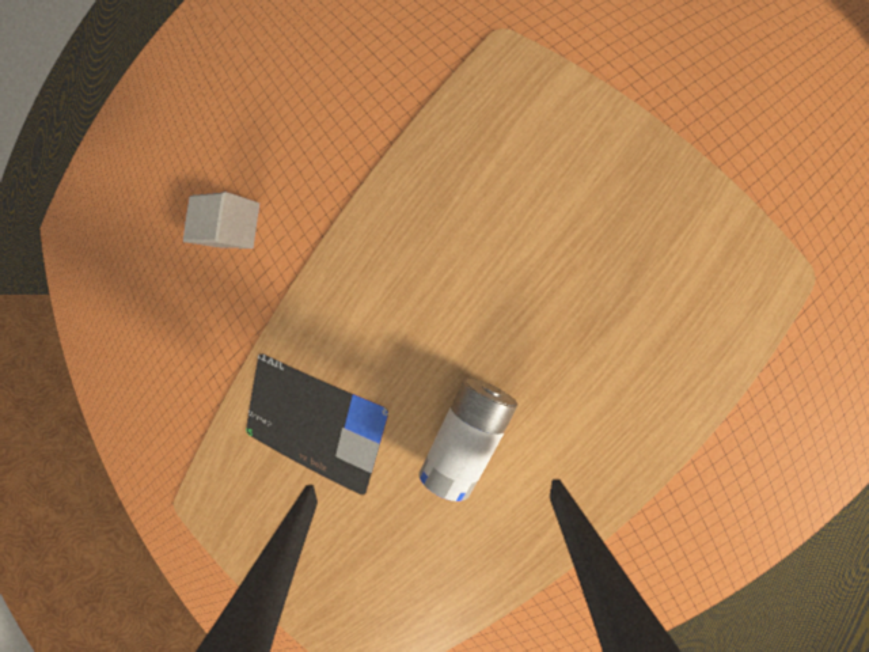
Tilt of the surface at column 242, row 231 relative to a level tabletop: 90°
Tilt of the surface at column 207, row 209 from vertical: 90°
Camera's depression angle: 74°
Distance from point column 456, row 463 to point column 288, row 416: 10.5 cm
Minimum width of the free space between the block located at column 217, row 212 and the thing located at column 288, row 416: 6.2 cm
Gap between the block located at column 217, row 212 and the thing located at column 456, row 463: 14.4 cm
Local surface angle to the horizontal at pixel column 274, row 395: 0°
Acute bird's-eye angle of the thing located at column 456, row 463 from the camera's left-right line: 66°
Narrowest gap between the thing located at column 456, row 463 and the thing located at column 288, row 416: 2.8 cm
